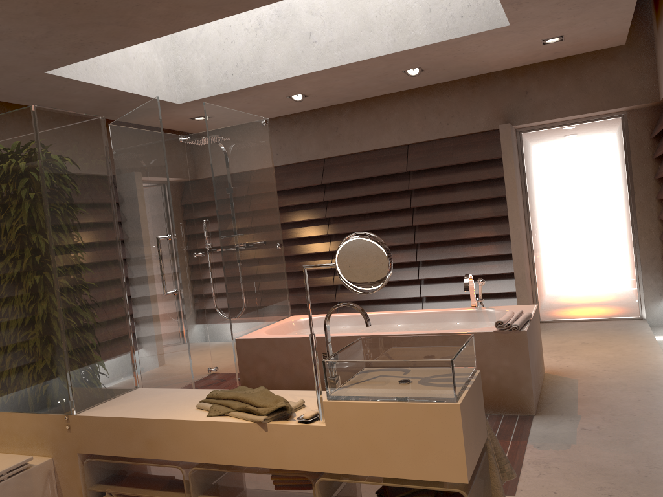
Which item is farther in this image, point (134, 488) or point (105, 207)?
point (105, 207)

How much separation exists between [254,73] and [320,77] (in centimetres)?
57

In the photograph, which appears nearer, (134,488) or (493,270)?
(134,488)

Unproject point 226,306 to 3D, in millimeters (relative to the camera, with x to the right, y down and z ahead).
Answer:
(-953, 525, 5199)

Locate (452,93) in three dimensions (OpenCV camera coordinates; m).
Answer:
(1.23, -1.57, 5.81)

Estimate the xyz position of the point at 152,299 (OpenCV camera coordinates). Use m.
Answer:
(-1.30, 0.37, 4.17)

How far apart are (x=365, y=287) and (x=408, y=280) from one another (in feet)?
14.8

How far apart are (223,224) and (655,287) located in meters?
4.10

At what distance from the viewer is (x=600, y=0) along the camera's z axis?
3.77 metres

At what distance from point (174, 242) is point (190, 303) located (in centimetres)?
142

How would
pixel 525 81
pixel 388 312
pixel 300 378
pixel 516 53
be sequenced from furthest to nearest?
pixel 525 81 > pixel 516 53 > pixel 388 312 > pixel 300 378

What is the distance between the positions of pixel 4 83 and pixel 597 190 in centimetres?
519

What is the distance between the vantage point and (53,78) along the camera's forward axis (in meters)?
4.11

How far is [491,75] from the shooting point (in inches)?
222

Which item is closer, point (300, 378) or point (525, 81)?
point (300, 378)

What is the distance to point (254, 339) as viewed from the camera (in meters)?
4.06

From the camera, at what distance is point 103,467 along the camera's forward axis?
7.59ft

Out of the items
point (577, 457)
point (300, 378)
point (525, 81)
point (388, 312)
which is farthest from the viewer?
point (525, 81)

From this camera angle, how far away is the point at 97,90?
4525 mm

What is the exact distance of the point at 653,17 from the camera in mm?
4994

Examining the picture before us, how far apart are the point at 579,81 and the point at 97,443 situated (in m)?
5.04

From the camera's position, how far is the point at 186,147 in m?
5.24

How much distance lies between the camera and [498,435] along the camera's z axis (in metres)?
3.09
